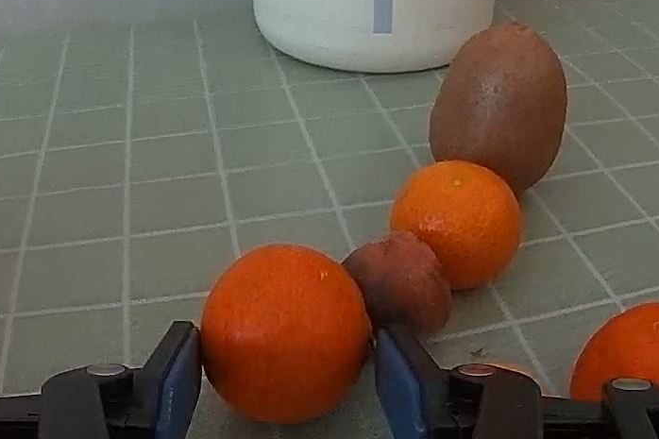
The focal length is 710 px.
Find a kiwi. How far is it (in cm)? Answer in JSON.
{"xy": [497, 109], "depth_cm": 21.9}
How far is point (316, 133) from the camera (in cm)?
29.0
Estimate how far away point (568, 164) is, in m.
0.26
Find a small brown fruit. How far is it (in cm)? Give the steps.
Position in the image: (400, 277)
Edge pixels: (379, 240), (428, 334)
Apparent size = √((428 − 379)² + (334 − 240)²) = 106 px
True size ≈ 2.7 cm
Distance = focal length × true size / apparent size = 710 × 2.7 / 106 = 18.1 cm
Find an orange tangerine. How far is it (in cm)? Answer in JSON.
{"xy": [285, 319], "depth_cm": 14.2}
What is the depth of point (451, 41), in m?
0.33
